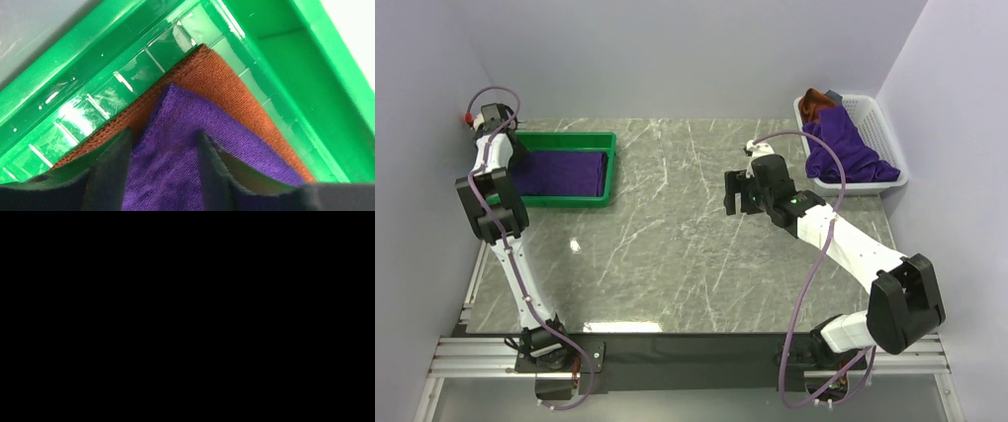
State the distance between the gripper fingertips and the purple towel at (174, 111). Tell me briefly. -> The purple towel at (174, 111) lies roughly 1.8 cm from the fingertips.
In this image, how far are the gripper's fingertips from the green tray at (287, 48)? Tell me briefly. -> The green tray at (287, 48) lies roughly 8.5 cm from the fingertips.
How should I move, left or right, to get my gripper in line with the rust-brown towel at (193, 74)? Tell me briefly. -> To center on the rust-brown towel at (193, 74), the arm must translate right.
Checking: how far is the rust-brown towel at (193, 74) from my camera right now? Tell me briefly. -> From the lens, the rust-brown towel at (193, 74) is about 14.7 cm away.
